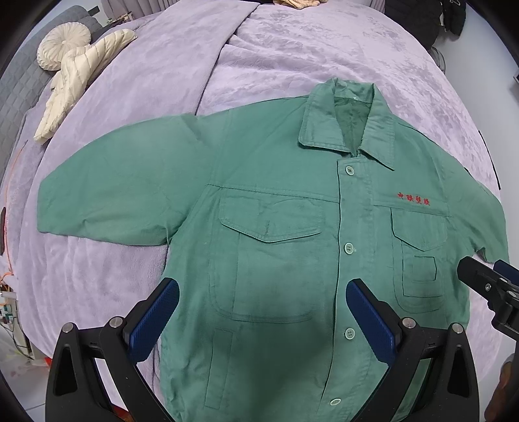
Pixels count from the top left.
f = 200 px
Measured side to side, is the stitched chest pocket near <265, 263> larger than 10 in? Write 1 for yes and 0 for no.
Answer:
0
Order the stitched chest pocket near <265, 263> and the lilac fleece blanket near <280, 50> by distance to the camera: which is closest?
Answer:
Closer: the stitched chest pocket
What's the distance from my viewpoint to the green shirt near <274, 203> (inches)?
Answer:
The depth is 9 in.
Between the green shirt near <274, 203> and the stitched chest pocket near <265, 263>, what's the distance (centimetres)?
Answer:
I'd say 7 cm.
